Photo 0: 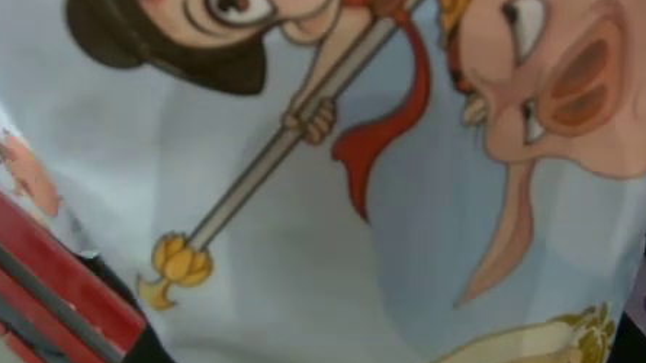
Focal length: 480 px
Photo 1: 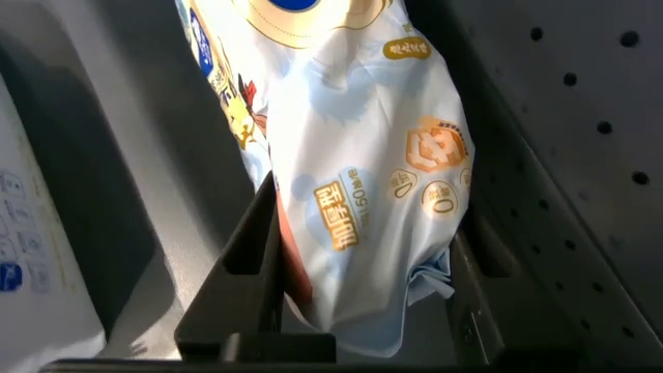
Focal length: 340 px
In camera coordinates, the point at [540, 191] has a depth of 19.2 cm.
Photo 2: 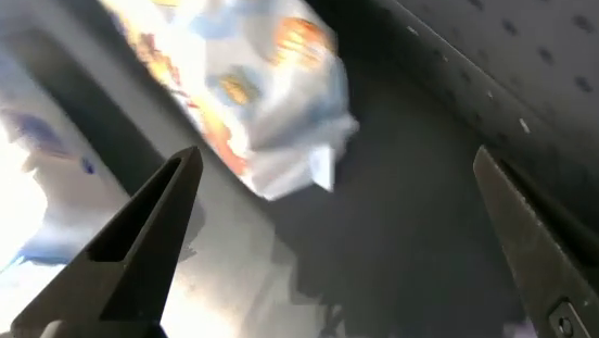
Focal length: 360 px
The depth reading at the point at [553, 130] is 23.3 cm.
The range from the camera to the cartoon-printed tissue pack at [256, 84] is 17.0 cm.
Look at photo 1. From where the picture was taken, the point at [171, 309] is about 17.2 cm away.
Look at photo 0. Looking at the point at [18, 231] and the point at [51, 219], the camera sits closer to the point at [51, 219].
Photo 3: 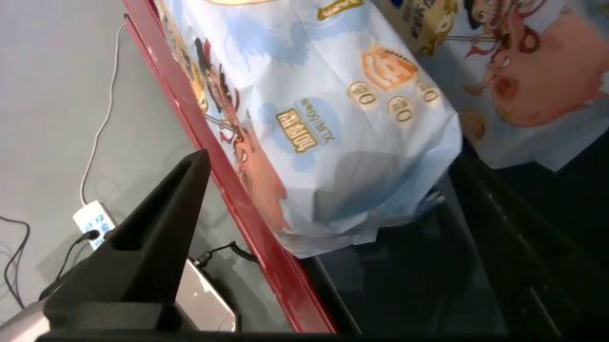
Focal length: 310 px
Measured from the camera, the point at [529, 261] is 7.5 cm away.
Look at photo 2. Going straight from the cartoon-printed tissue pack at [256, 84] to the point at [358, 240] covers 13.2 cm.
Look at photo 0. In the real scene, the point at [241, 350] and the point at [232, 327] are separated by 0.4 cm, point to point.
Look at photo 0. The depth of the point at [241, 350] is 6.2 cm.
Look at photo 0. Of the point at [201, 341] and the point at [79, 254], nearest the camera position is the point at [201, 341].
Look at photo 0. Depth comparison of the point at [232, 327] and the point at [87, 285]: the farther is the point at [87, 285].
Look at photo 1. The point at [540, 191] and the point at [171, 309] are 21.2 cm apart.
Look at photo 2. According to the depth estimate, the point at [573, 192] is 24.4 cm from the camera.
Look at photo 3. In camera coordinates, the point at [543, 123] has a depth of 15.4 cm.
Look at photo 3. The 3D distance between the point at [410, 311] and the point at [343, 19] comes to 16.5 cm.
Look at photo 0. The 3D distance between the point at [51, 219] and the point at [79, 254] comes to 4.1 cm.
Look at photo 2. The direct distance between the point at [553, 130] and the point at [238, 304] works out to 23.9 cm.
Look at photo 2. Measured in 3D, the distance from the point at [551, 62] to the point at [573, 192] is 9.9 cm.
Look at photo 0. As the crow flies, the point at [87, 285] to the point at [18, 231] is 7.0 cm.
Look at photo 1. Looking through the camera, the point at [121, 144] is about 19.0 cm away.
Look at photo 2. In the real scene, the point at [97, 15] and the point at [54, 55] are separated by 4.8 cm, point to point.
